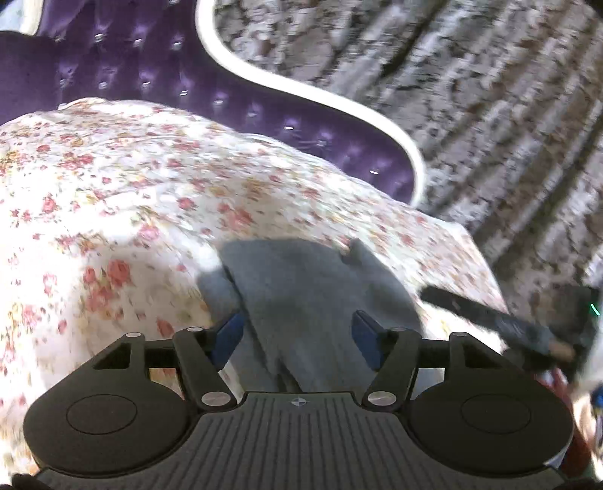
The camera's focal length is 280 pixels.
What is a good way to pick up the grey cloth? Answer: Pinch a raised fold of it gently and lift it straight up so that the bedding underneath isn't dragged along.
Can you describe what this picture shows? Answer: A black gripper with blue-tipped fingers is in front of a bed with flowery bedding, where a piece of grey cloth lies, with a tufted headboard and a patterned curtain behind.
Can you tell if point (x=222, y=106) is more than 300 mm away from the camera? (yes/no) Answer: Yes
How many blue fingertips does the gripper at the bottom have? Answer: It has two blue fingertips.
How far away from the viewer does point (x=190, y=248) sit? Answer: About 270 mm.
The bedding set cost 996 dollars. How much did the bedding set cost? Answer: It cost 996 dollars.
Looking at this photo, what's the depth of the floral bedspread located at (x=112, y=181)? Answer: Its depth is about 281 mm.
How far is it from the floral bedspread located at (x=112, y=181) over to point (x=383, y=24)? Answer: Looks like 680 mm.
